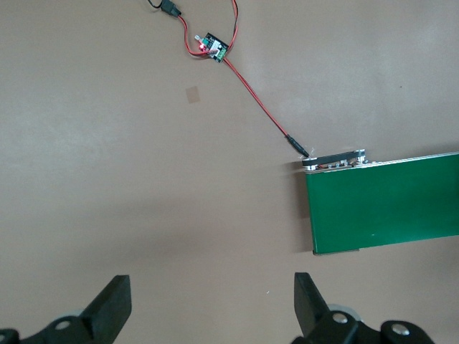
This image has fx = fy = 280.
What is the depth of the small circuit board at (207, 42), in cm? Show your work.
Real size ≈ 6.6 cm
Edge pixels: (196, 35), (224, 55)
Size in pixels = √((224 − 196)² + (55 − 35)²) = 34 px
Distance from the camera = focal length × real size / size in pixels = 280 × 6.6 / 34 = 54.4 cm
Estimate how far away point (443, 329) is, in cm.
59.3
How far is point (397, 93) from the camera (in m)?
0.534
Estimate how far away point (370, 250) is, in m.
0.574
